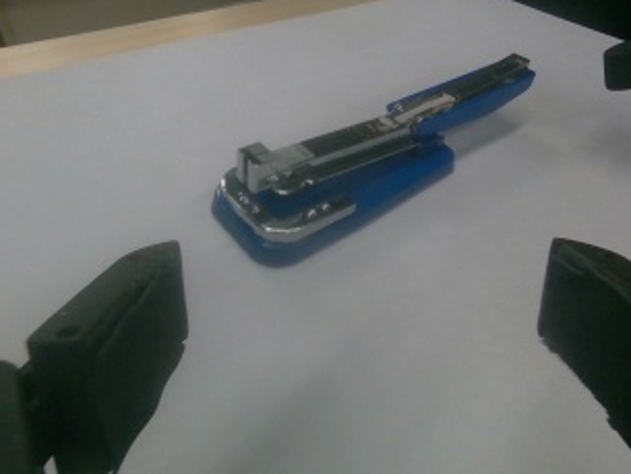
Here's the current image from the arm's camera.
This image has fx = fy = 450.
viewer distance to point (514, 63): 0.279 m
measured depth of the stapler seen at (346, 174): 0.215 m
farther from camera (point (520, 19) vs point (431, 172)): Point (520, 19)
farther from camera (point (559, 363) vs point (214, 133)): Point (214, 133)
